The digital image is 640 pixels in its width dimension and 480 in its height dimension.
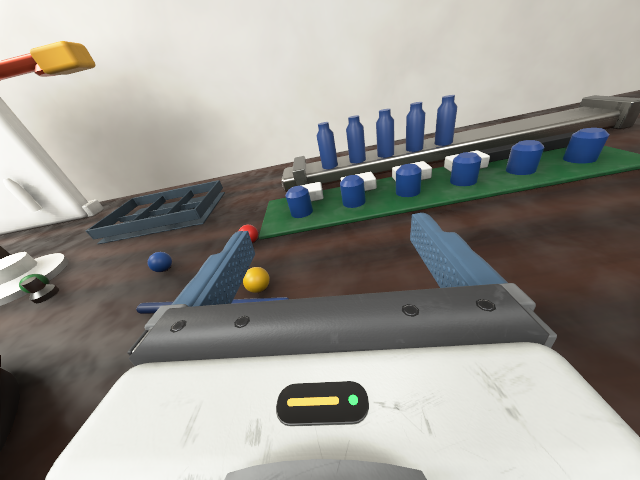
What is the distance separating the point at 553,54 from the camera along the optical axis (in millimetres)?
792

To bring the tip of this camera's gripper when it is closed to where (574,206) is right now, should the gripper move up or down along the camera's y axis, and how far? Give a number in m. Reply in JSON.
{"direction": "up", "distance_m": 0.036}

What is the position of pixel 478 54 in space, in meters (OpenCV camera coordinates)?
(0.526, -0.616, 0.782)

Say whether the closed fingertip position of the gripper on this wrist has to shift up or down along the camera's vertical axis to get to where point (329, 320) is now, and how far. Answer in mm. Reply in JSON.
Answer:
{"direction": "down", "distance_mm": 27}

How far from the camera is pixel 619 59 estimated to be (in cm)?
80.9

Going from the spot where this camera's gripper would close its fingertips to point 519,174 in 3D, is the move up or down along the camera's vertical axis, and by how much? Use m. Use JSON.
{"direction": "up", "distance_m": 0.092}

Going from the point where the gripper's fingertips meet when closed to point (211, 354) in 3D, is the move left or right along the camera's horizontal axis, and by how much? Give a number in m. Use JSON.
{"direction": "left", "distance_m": 0.036}

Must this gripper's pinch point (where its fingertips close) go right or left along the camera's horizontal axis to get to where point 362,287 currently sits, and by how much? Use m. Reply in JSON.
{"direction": "right", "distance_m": 0.036}

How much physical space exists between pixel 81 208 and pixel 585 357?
0.87 metres

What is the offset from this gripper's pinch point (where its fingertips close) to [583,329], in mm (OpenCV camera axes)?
(181, 67, 4)

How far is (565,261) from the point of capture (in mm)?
217

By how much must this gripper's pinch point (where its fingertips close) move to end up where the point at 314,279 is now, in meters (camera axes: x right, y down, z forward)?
(-0.012, 0.047, 0.095)

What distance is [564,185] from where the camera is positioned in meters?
0.32

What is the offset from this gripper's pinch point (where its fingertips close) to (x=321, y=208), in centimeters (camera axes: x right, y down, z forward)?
(-0.4, -4.7, 21.0)

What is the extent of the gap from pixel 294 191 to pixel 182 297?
26.1 cm

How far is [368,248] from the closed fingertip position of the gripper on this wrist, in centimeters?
13.3

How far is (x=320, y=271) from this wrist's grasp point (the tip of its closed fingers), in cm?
11.1

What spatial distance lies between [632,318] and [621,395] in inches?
2.64

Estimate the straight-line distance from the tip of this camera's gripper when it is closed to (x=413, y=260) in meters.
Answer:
0.13

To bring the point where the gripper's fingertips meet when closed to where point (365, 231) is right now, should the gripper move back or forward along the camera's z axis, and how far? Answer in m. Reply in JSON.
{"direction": "forward", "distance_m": 0.151}
